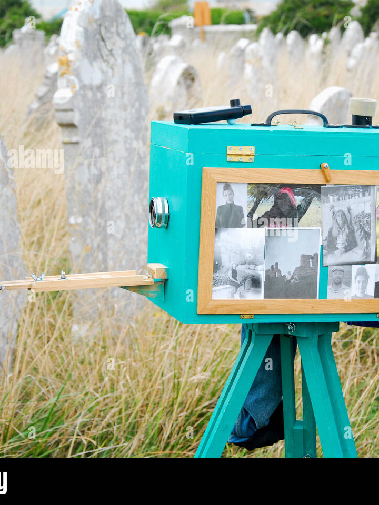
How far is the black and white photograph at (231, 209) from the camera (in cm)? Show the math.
Edge pixels: (232, 184), (229, 228)
Actual size: about 9.4 cm
Size in pixels = sqrt((232 - 229)^2 + (228 - 184)^2) = 44 px
Focal length: about 680 px
Distance from the camera = focal length * actual size / size in pixels = 680 * 9.4 / 44 = 145.3 cm
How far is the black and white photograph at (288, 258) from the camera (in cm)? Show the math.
Edge pixels: (292, 227), (292, 299)
Actual size: about 15.6 cm
Size in pixels = 299 - 227 = 72 px
Distance from the camera = focal length * actual size / size in pixels = 680 * 15.6 / 72 = 147.3 cm
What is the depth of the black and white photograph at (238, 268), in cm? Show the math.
Edge pixels: (239, 228), (239, 299)
Actual size: about 15.3 cm
Size in pixels = 299 - 228 = 71 px
Distance from the camera = focal length * actual size / size in pixels = 680 * 15.3 / 71 = 146.5 cm
